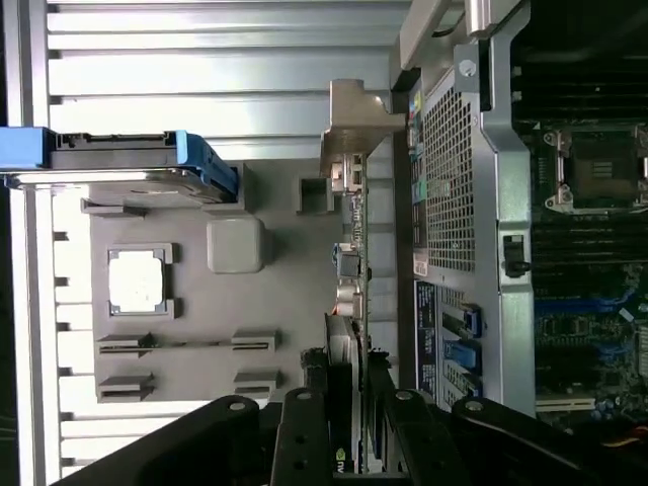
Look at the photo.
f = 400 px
Kindly provide the distance between the gray holder at pixel (201,304) and pixel (256,152).
(1) 0.291 m
(2) 0.142 m
Answer: (2) 0.142 m
Kindly provide the distance between pixel (223,424) and pixel (53,372).
(1) 0.217 m
(2) 0.345 m
(3) 0.549 m
Answer: (2) 0.345 m
Kindly provide the distance between pixel (444,286) and pixel (473,57).
(1) 0.061 m
(2) 0.091 m
(3) 0.137 m
Answer: (3) 0.137 m
Kindly provide the distance between pixel (259,66) and pixel (216,348).
(1) 0.117 m
(2) 0.248 m
Answer: (2) 0.248 m
What's the distance from my viewpoint to pixel (216,348)?
(1) 0.149 m
(2) 0.488 m
(3) 0.222 m
(4) 0.329 m
Answer: (4) 0.329 m
What depth would a depth sensor at the camera report for the gray holder at pixel (201,304)?
(1) 0.499 m
(2) 0.717 m
(3) 0.347 m
(4) 1.032 m
Answer: (3) 0.347 m
Which one is deeper in the image, pixel (53,372) or pixel (473,57)?
(1) pixel (53,372)
(2) pixel (473,57)
Answer: (1) pixel (53,372)
What's the depth to pixel (259,66)?
(1) 0.353 m
(2) 0.088 m
(3) 0.176 m
(4) 0.708 m
Answer: (1) 0.353 m
